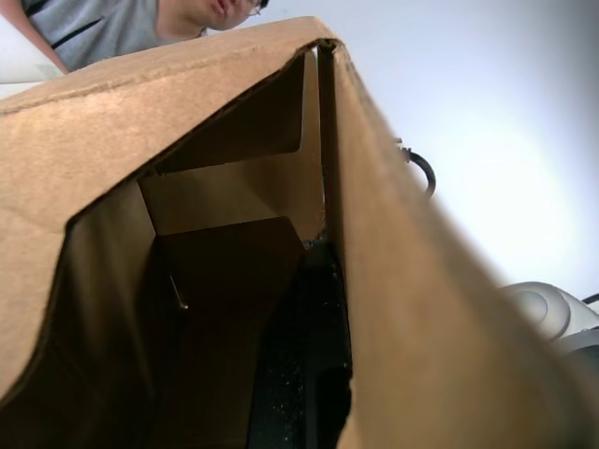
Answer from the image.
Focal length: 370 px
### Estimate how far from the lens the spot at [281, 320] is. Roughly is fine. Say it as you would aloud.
Seven centimetres

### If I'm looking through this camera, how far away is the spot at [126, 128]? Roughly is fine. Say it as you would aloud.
Five centimetres

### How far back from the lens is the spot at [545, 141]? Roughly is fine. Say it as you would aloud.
Eighty-two centimetres

